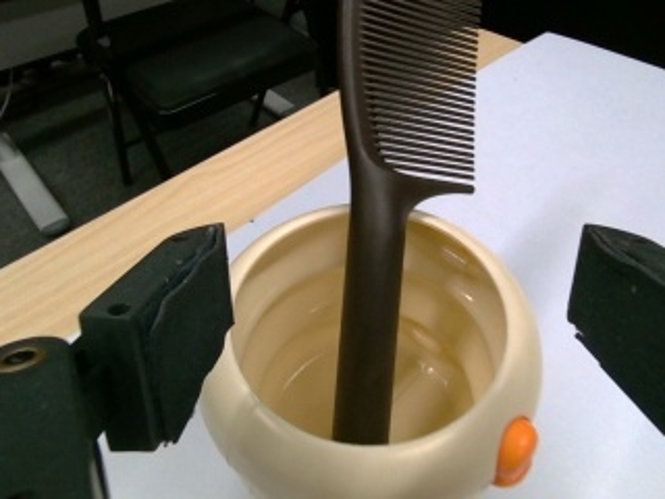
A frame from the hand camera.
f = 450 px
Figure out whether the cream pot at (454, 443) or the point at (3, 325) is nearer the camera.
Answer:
The cream pot at (454, 443).
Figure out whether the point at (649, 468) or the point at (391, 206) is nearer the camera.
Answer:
The point at (391, 206).
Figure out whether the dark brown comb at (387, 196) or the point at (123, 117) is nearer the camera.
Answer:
The dark brown comb at (387, 196).
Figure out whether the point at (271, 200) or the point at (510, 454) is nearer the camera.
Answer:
The point at (510, 454).
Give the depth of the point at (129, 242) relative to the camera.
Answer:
Approx. 31.3 cm.
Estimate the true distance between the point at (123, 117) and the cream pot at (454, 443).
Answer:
Approx. 146.2 cm.
